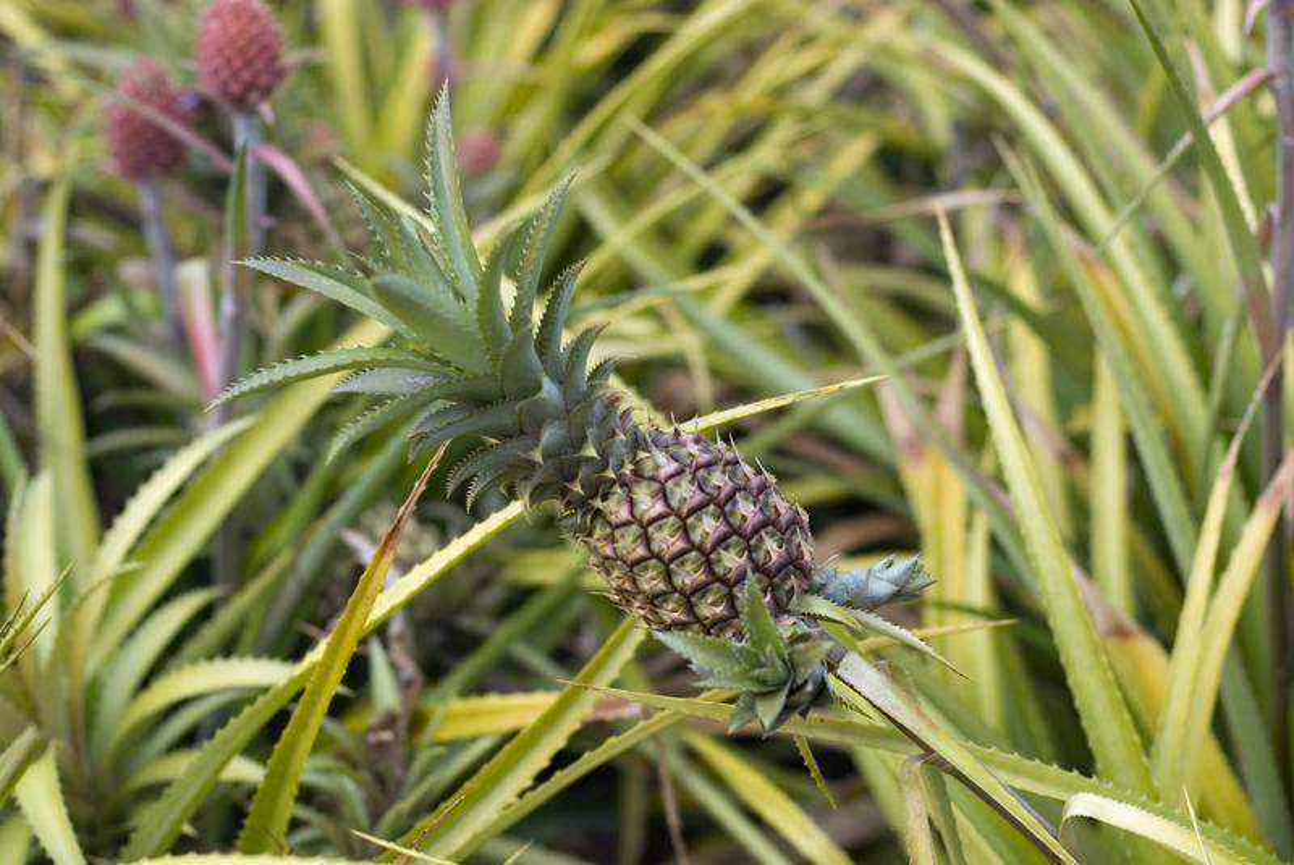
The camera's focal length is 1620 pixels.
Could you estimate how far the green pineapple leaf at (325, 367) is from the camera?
about 67 centimeters
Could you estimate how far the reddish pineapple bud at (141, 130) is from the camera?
about 107 centimeters
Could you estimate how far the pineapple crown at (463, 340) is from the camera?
about 67 centimeters
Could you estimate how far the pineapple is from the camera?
about 70 centimeters
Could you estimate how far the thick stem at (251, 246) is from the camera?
about 102 centimeters
